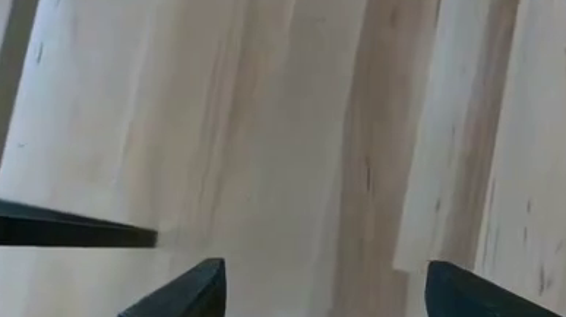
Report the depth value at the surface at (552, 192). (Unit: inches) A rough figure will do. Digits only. 10
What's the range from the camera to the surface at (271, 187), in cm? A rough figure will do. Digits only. 28
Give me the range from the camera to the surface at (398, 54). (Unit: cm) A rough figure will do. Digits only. 29
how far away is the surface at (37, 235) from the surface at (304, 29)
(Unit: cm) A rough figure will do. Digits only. 19
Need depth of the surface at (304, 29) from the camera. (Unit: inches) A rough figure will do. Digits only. 12
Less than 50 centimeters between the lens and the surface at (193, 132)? Yes.
